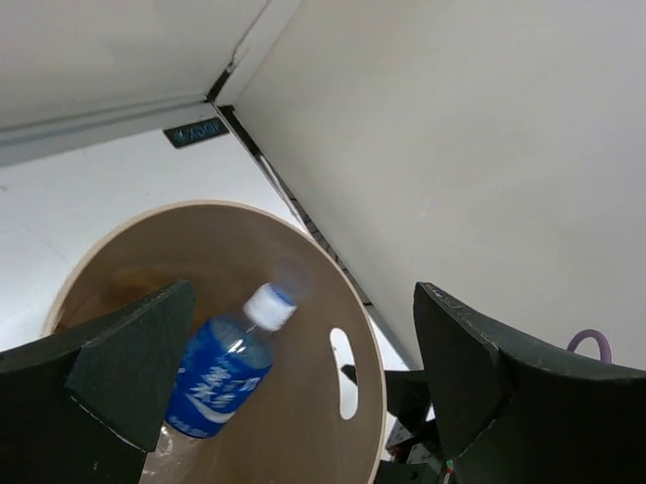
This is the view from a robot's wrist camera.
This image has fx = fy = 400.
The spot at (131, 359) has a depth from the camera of 10 centimetres.
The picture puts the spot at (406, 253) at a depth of 64 centimetres.
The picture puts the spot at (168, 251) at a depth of 25 centimetres.
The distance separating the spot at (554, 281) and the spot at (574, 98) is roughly 23 centimetres.
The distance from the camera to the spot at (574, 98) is 43 centimetres.
